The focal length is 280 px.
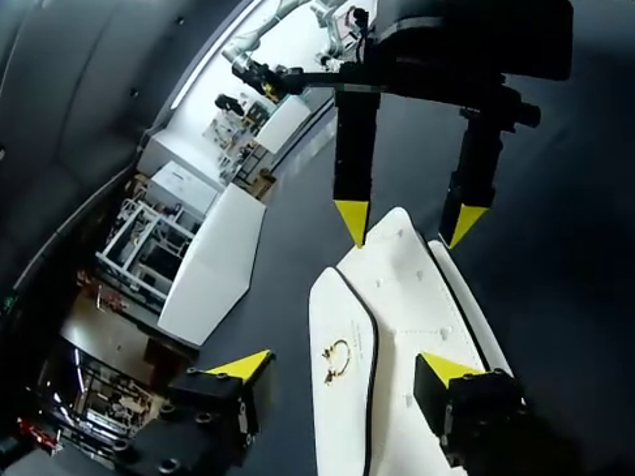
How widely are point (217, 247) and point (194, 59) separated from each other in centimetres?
580.9

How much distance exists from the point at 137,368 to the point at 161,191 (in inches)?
124.18

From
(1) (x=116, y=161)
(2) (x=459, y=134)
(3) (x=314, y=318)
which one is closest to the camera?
(3) (x=314, y=318)

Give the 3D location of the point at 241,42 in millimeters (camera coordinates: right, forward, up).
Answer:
(-428, 1168, 1050)

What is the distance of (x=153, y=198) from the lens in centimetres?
461.7

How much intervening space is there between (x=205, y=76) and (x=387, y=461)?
6331mm

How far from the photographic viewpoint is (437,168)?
29.9cm

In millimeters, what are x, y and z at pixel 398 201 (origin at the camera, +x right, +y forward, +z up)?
(99, 328, 46)

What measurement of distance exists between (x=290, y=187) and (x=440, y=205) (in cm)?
57.6

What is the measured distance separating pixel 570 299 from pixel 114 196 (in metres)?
6.324

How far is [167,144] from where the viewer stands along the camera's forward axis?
5145 millimetres

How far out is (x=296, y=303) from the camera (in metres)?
0.391

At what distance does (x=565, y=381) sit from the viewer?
0.092 meters

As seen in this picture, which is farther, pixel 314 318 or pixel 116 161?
pixel 116 161

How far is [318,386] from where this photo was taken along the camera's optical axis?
180 millimetres

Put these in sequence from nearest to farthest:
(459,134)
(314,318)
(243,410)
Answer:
(243,410) → (314,318) → (459,134)

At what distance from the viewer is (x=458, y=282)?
198 mm

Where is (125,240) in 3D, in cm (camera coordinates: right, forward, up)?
(-299.8, 354.8, 2.5)

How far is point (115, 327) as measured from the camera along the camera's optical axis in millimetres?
3458

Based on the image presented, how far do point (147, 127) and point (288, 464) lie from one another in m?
6.690

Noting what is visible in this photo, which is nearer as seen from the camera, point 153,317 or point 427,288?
point 427,288

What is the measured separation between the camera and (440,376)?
78mm

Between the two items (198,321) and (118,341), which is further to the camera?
(118,341)
